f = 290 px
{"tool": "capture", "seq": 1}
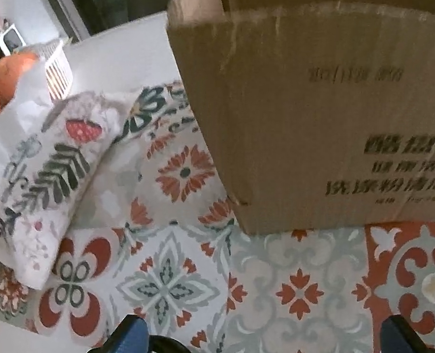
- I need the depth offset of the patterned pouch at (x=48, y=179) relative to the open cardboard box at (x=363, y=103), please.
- 5.2 in
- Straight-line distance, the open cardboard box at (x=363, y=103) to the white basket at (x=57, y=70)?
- 17.6 in
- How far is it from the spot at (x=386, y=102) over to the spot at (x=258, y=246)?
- 5.1 in
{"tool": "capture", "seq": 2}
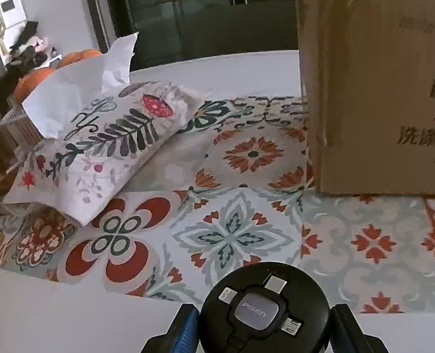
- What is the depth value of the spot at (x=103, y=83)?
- 10.7 in
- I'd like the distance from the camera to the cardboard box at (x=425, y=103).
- 5.4 in
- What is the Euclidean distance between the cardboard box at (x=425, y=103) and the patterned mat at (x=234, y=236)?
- 5.8 in
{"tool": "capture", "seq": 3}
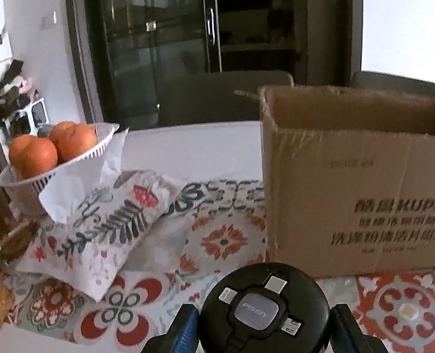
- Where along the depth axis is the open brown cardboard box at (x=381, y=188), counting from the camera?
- 7.8 in
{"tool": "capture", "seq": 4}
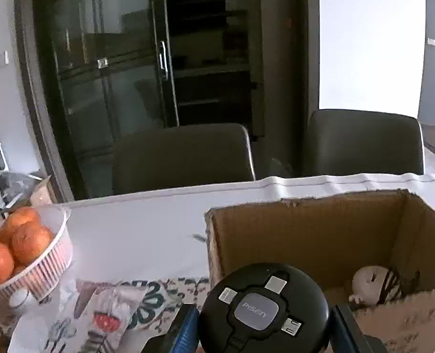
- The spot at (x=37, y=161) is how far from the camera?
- 61.6 in
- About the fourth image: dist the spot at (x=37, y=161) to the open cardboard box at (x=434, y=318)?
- 75.4 in
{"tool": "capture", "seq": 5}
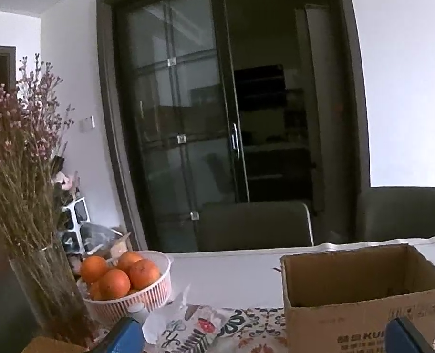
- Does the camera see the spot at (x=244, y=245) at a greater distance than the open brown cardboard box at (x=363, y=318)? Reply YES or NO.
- YES
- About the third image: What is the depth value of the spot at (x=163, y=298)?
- 10.4 in
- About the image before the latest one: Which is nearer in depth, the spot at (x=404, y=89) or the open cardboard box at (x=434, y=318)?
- the open cardboard box at (x=434, y=318)
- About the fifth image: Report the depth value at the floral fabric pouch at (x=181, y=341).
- 16.6 in
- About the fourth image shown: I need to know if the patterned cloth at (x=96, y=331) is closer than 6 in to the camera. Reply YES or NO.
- NO
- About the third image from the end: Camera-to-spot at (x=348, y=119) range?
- 12.5 in
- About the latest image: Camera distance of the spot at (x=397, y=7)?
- 49.3 in
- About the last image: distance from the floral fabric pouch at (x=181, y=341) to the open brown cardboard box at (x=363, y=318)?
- 11.4 in
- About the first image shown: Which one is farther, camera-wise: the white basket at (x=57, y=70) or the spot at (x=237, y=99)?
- the white basket at (x=57, y=70)
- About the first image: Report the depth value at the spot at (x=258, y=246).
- 7.6 in
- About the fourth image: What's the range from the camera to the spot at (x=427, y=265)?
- 9.8 in
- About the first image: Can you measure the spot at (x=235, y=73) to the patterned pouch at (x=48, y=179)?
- 8.1 in
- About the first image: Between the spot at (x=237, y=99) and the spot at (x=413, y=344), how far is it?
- 4.1 in
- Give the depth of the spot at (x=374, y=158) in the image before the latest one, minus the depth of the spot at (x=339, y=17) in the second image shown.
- 26.3 in
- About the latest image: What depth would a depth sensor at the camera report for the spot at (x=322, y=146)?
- 68.9 in
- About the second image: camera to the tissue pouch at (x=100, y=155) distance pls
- 9.2 in
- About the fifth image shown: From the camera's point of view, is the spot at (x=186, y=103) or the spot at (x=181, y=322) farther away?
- the spot at (x=186, y=103)
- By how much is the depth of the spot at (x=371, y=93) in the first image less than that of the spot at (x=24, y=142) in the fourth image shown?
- 55.9 in
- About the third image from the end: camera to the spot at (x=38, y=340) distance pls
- 9.0 in
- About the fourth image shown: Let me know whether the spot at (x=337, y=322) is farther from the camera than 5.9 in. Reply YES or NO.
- NO
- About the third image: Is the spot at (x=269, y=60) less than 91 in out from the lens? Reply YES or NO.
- NO
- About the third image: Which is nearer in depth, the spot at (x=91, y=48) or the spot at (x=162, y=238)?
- the spot at (x=162, y=238)
